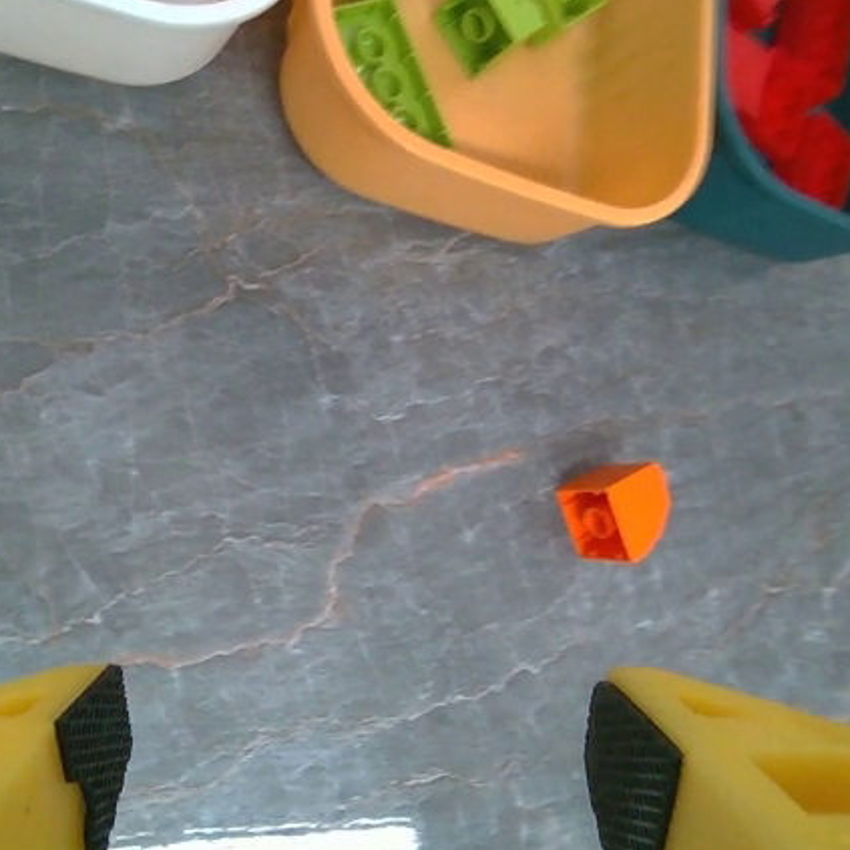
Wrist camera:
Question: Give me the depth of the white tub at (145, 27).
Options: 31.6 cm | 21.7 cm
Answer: 21.7 cm

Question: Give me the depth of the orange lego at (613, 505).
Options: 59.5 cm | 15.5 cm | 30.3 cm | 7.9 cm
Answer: 30.3 cm

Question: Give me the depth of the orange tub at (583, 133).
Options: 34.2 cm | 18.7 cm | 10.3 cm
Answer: 34.2 cm

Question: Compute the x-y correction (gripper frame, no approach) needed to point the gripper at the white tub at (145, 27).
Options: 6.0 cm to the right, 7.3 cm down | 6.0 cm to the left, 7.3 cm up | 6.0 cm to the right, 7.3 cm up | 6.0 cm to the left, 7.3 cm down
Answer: 6.0 cm to the left, 7.3 cm up

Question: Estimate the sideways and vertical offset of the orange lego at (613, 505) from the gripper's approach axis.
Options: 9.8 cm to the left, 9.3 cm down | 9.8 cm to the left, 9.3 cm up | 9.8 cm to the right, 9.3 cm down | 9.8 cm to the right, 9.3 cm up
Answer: 9.8 cm to the right, 9.3 cm down

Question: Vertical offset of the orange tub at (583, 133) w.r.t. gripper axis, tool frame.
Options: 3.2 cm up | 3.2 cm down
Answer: 3.2 cm up

